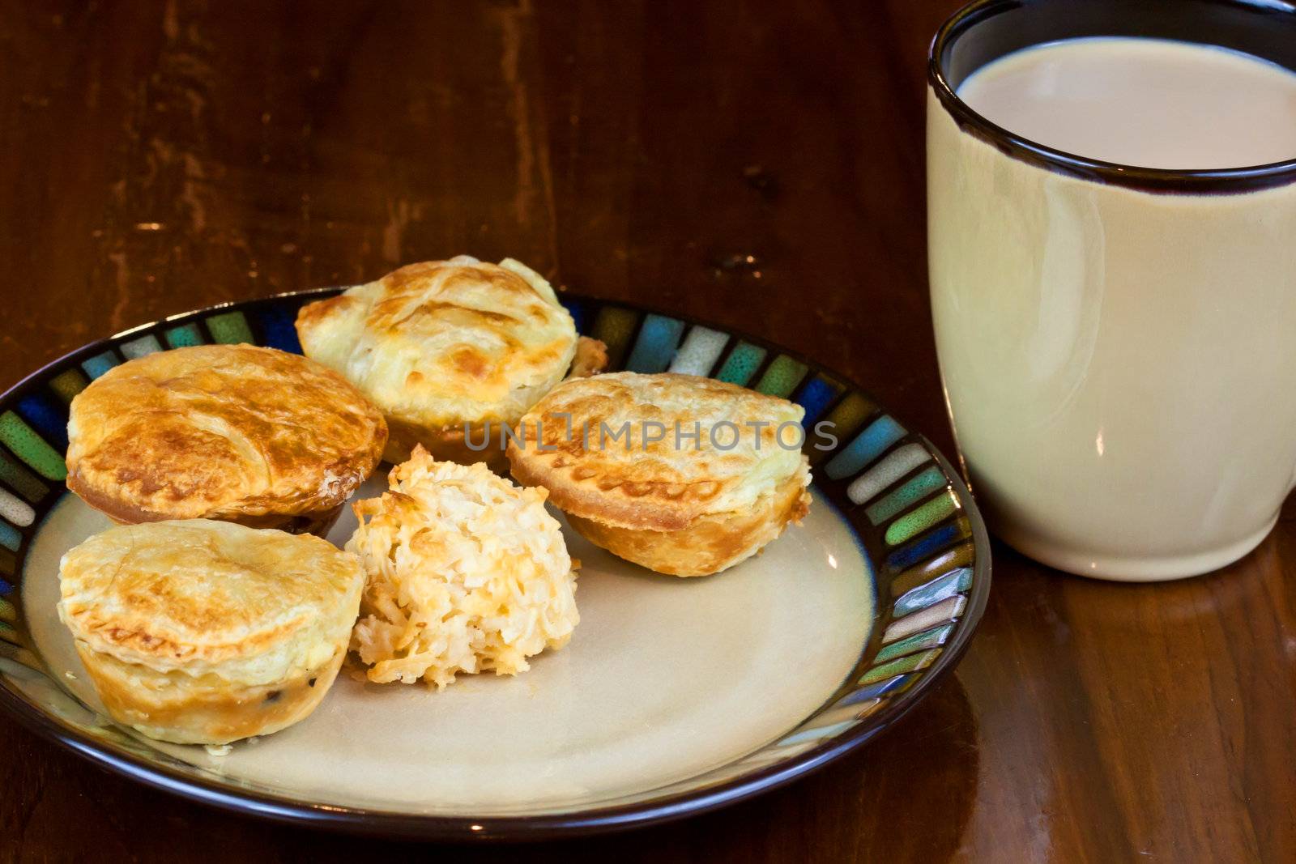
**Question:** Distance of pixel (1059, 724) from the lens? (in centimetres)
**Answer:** Maybe 53.3 centimetres.

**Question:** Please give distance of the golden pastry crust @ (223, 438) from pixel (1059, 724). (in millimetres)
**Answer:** They're about 197 millimetres apart.

